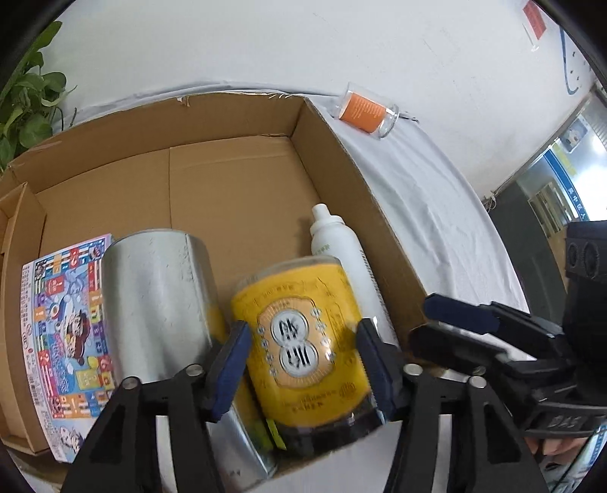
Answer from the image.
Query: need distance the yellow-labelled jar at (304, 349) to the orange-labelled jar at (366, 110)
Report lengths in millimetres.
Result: 376
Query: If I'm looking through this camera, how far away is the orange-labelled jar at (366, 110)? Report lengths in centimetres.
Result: 31.8
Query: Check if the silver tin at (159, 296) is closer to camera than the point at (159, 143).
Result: yes
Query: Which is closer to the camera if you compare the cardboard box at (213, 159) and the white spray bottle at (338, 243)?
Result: white spray bottle
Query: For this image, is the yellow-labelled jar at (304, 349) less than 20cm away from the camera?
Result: yes
